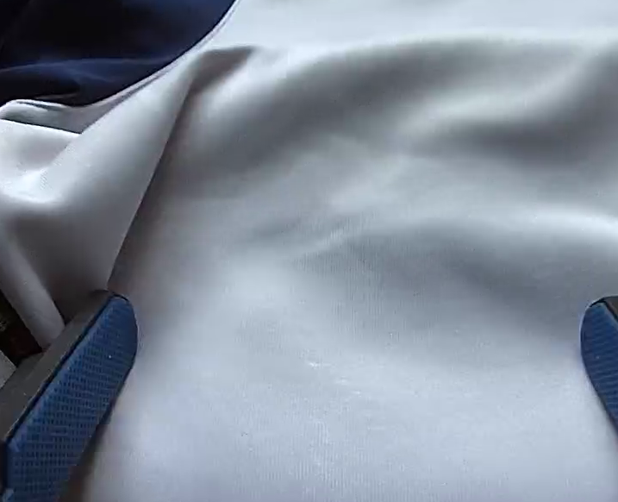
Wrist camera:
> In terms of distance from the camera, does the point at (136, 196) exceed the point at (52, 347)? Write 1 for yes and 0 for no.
1
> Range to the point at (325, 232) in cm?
13.1 cm
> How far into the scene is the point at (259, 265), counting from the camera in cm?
12.7 cm
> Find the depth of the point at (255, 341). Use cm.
11.5 cm
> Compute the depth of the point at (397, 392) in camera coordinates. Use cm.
10.7 cm
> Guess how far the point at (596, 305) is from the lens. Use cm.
10.4 cm
